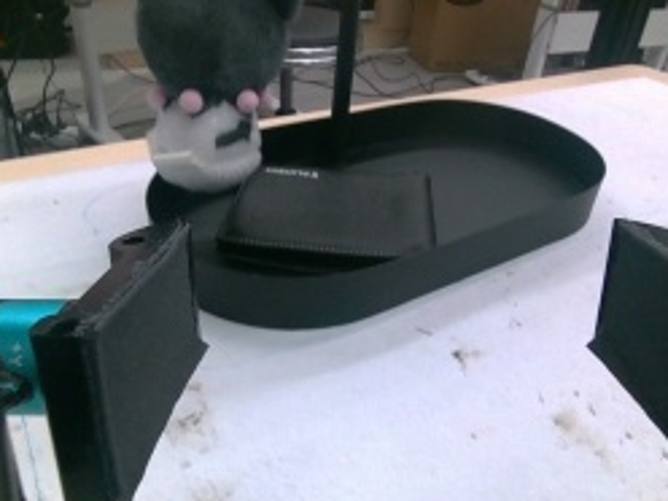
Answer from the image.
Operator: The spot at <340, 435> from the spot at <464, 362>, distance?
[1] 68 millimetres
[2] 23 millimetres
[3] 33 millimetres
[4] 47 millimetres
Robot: 1
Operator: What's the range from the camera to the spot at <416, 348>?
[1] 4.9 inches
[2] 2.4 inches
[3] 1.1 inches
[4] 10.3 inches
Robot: 4
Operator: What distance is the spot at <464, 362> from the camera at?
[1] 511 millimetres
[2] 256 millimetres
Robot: 2
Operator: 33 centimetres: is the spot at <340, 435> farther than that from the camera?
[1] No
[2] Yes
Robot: 1
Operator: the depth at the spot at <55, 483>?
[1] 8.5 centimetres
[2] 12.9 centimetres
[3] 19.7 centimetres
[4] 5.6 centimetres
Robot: 3
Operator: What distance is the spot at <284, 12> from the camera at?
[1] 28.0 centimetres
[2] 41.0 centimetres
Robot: 1
